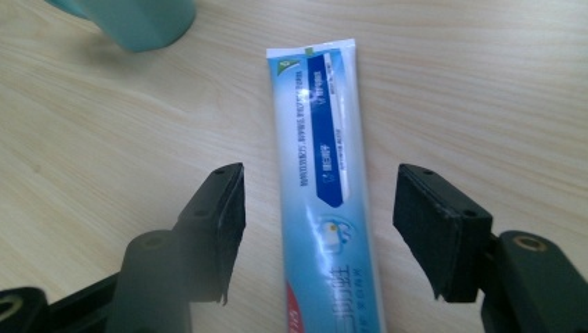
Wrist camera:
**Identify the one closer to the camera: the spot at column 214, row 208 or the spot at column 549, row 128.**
the spot at column 214, row 208

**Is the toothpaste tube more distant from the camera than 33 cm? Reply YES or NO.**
NO

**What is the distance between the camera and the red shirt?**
red shirt not found

